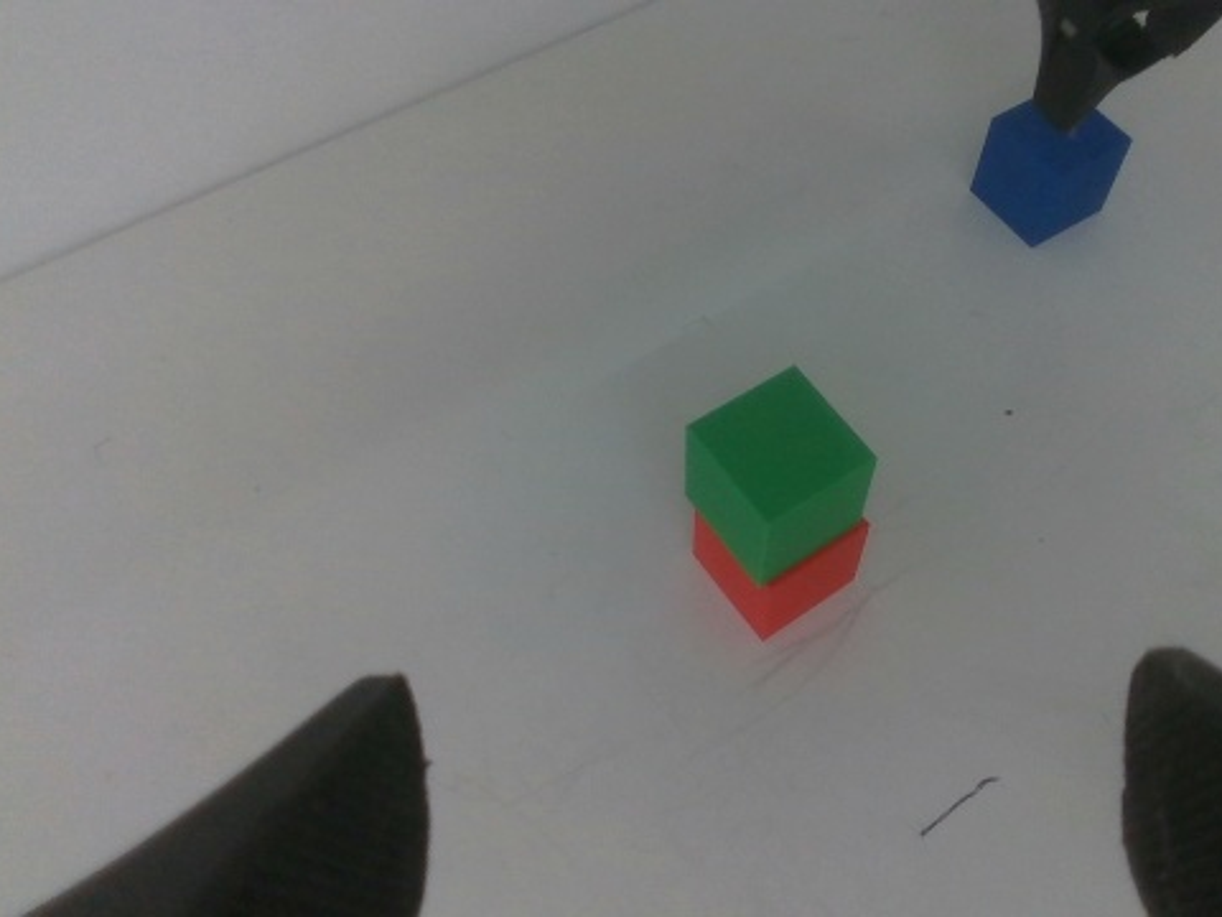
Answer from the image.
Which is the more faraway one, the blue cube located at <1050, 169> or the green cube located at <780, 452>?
The blue cube.
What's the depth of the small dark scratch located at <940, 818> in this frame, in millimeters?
448 mm.
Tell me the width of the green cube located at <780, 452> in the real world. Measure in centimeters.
6.5 cm.
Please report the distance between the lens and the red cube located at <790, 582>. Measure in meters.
0.446 m.
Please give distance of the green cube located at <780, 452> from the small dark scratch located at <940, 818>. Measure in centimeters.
16.0 cm.
